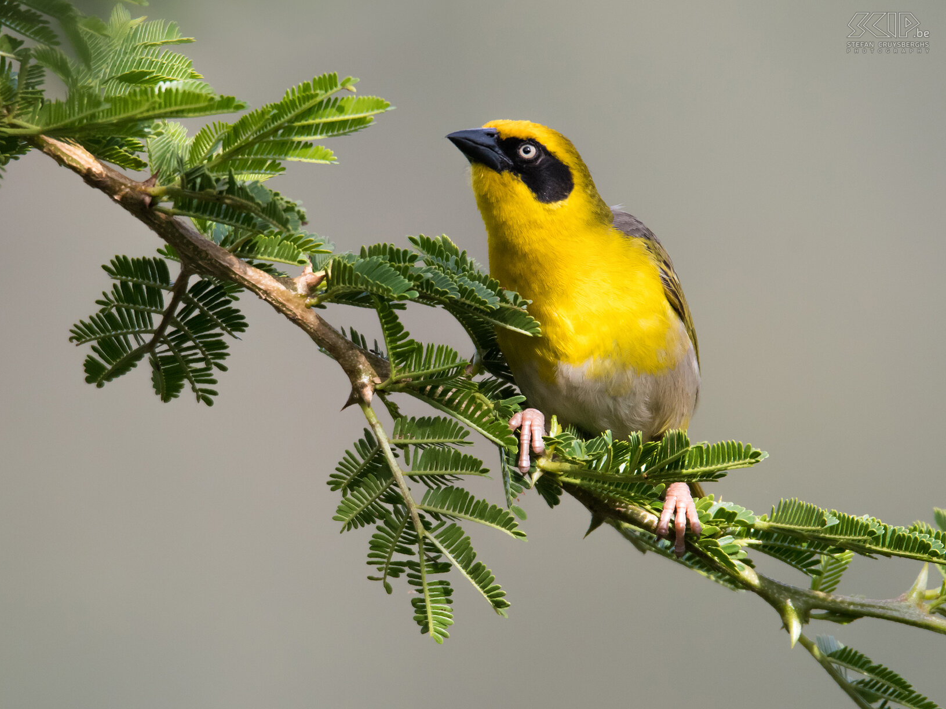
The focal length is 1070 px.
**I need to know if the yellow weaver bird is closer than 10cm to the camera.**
No

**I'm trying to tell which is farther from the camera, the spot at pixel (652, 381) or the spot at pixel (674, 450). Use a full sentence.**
Between the spot at pixel (674, 450) and the spot at pixel (652, 381), the one that lies farther from the camera is the spot at pixel (652, 381).

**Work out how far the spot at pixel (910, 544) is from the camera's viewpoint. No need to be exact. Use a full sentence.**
The estimated depth of the spot at pixel (910, 544) from the camera is 16cm.

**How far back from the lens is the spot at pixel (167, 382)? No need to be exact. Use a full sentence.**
From where the picture was taken, the spot at pixel (167, 382) is about 18cm away.

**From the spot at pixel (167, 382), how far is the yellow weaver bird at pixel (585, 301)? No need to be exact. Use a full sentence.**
In the real scene, the spot at pixel (167, 382) and the yellow weaver bird at pixel (585, 301) are separated by 8cm, point to point.

